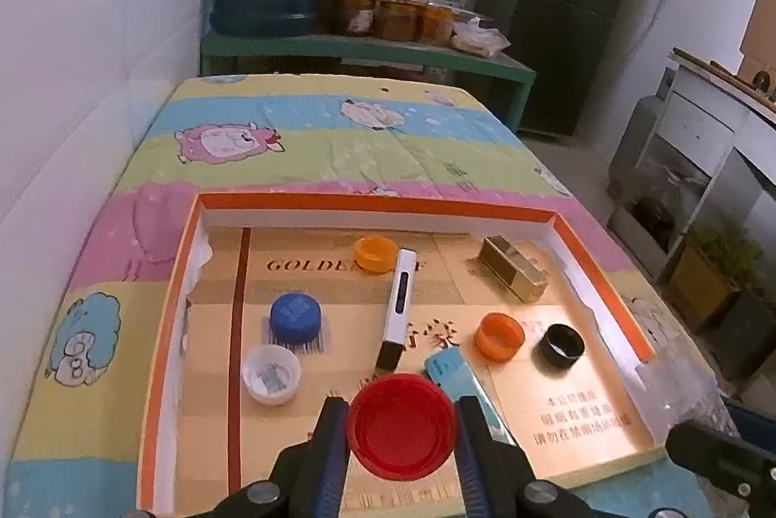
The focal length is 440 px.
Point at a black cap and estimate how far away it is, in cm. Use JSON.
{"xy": [559, 344], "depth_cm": 27.7}
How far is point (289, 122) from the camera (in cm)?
47.7
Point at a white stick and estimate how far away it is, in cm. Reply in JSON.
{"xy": [397, 309], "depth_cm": 24.2}
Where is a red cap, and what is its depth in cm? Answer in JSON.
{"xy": [401, 424], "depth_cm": 11.8}
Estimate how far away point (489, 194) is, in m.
0.426
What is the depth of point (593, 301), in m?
0.316
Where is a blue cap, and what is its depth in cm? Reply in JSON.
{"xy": [296, 314], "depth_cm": 23.8}
